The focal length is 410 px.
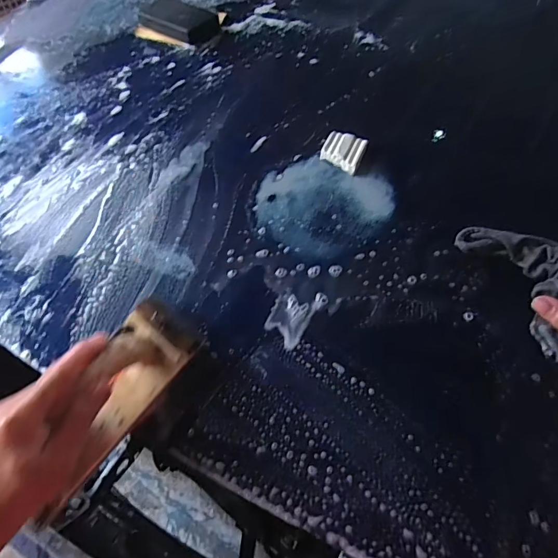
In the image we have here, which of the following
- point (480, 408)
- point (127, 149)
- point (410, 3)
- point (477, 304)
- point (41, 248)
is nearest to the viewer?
point (480, 408)

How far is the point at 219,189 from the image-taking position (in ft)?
1.715

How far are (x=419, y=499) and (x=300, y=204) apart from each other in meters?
0.329

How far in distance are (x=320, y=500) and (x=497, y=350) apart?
0.221m

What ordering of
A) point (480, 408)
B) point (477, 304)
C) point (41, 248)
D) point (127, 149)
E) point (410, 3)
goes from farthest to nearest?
1. point (410, 3)
2. point (127, 149)
3. point (41, 248)
4. point (477, 304)
5. point (480, 408)

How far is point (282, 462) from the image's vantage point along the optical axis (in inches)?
14.82

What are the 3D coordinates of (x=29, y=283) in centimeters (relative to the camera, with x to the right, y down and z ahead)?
(-29.4, 0.5, 48.8)

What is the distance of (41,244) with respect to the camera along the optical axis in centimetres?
51.1

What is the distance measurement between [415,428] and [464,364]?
8.1 centimetres

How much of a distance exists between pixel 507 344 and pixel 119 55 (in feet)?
2.483

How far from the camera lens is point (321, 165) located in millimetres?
535

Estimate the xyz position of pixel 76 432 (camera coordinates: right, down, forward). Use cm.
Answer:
(-16.8, 12.7, 34.2)

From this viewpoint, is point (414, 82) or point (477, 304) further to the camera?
point (414, 82)

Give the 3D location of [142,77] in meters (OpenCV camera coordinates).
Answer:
(-0.224, -0.330, 0.676)

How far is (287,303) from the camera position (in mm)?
437

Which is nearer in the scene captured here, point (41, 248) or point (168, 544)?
point (41, 248)

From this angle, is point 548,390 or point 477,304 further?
point 477,304

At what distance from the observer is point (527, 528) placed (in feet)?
1.130

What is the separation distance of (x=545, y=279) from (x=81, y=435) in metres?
0.464

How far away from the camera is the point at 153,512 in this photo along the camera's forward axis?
1397 mm

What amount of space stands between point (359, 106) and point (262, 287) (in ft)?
1.056

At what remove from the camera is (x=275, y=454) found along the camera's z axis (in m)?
0.379

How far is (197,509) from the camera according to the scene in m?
1.379
